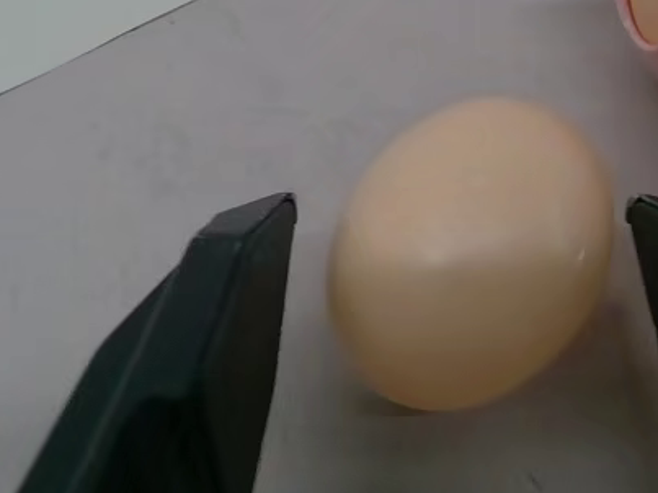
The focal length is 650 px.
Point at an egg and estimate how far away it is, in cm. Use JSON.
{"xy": [469, 263], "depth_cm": 8.3}
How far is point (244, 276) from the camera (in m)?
0.07
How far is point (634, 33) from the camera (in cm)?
11.4
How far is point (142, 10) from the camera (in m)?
0.17
